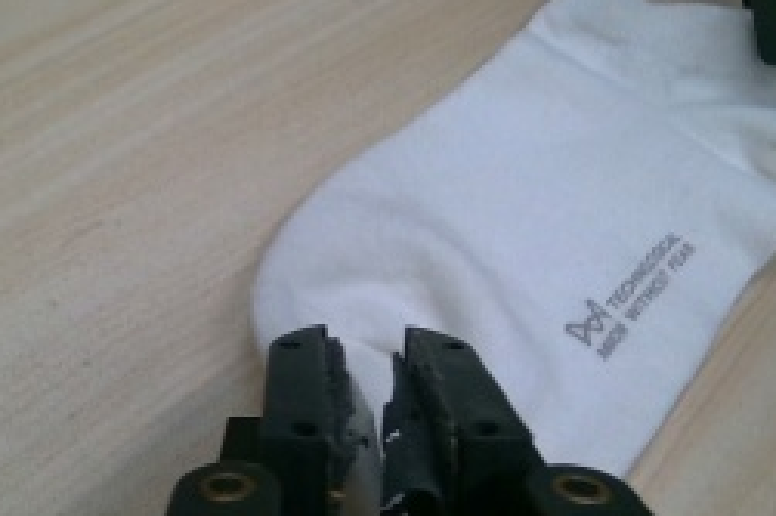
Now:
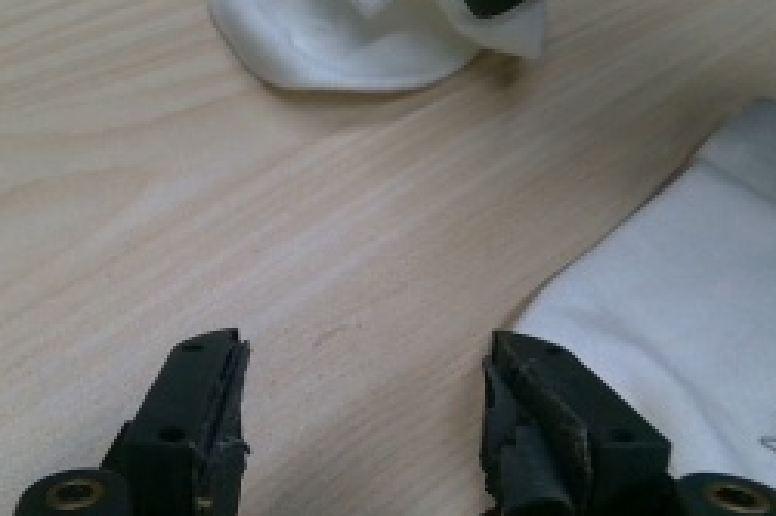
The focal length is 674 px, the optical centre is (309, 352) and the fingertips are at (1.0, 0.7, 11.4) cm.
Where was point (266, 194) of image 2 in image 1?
[21, 77]
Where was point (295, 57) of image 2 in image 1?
out of view
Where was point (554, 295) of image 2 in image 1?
[346, 178]
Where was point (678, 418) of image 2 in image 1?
[469, 307]
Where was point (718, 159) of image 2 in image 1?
[545, 32]
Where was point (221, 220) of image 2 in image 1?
out of view
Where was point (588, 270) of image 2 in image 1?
[389, 153]
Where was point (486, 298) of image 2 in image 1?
[274, 186]
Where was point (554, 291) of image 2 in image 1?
[347, 175]
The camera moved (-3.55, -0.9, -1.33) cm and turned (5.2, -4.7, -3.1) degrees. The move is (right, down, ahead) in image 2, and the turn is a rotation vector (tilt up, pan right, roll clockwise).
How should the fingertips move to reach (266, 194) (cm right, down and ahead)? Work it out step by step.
Same point in image 1: (21, 77)
Lens distortion: small
Corrected for the turn = (21, 77) rotated by (-5.2, 4.7, 3.1) degrees = (105, 140)
Disparity in x = 105 - 266 = -161 px
Pixels from centre = 105 - 309 = -204 px
Depth = (focal length × move right - pixels from centre × move ahead) / disparity = (674 × (-3.55) - (-204) × (-1.33)) / (-161) = (-2392.7 - 271.32) / (-161) = -2664.02 / (-161) = 16.5 cm
Right of the camera = (x - centre x) × depth / focal length = (266 - 309) × 16.5 / 674 = -1.1 cm
Down from the camera = (y - centre y) × depth / focal length = (194 - 352) × 16.5 / 674 = -3.9 cm
Offset = (right, down, depth) - fingertips = (-1.1, -3.9, 16.5) - (1.0, 0.7, 11.4) = (-2.1, -4.6, 5.1) cm
Between the fingers? no
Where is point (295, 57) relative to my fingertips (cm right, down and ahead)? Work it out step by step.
Same point in image 1: out of view, so can't triangulate
Estimated depth ≈ 18.1 cm
Right of the camera = (x - centre x) × depth / focal length = (295 - 309) × 18.1 / 674 = -0.4 cm
Down from the camera = (y - centre y) × depth / focal length = (57 - 352) × 18.1 / 674 = -7.9 cm
Offset = (right, down, depth) - fingertips = (-0.4, -7.9, 18.1) - (1.0, 0.7, 11.4) = (-1.4, -8.6, 6.7) cm
Between the fingers? no
